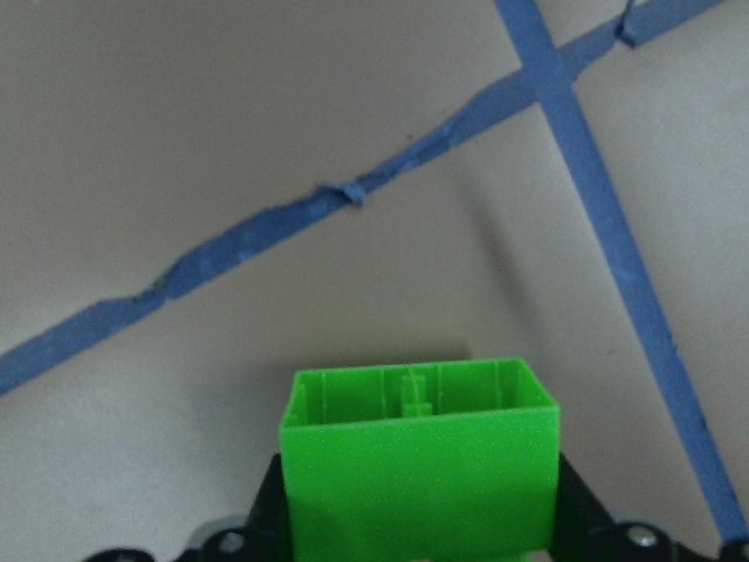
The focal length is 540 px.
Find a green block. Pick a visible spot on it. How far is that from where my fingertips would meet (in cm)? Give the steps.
Where the fingertips would meet: at (416, 477), depth ~ 16.0 cm
Green block: at (427, 461), depth ~ 11.9 cm
Forward = object depth - fingertip depth = 11.9 - 16.0 = -4.1 cm
Right of the fingertips ~ -0.1 cm
Down from the fingertips ~ -1.8 cm
Straight-line distance = sqrt(forward**2 + right**2 + down**2) = sqrt((-4.1)**2 + (-0.1)**2 + (-1.8)**2) = 4.5 cm
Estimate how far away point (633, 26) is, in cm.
14.7
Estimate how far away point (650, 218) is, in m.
0.159
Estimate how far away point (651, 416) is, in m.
0.173
